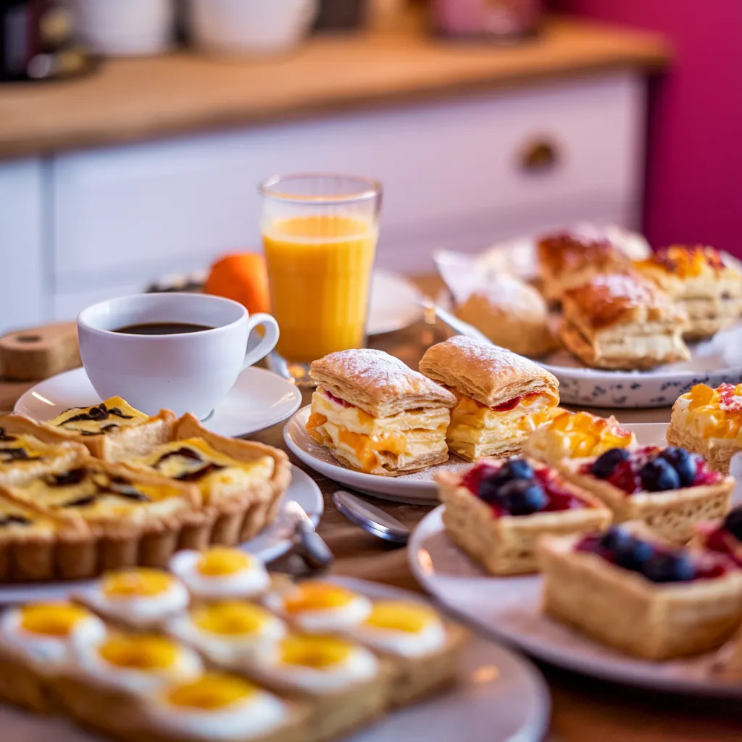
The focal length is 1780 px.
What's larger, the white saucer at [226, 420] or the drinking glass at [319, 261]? the white saucer
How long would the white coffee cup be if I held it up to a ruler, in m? 0.107 m
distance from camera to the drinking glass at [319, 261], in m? 1.114 m
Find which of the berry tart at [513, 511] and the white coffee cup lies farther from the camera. the white coffee cup
